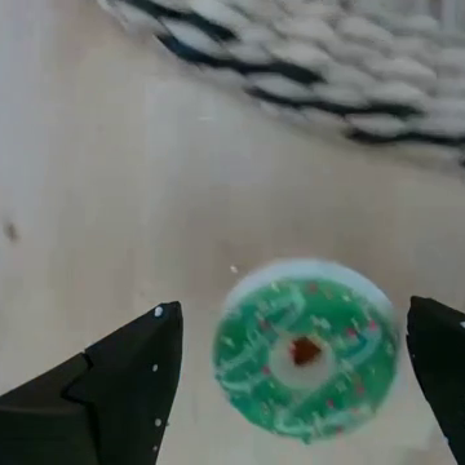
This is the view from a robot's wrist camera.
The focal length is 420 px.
The range from the camera to the green donut located at [308, 351] is 10 centimeters.
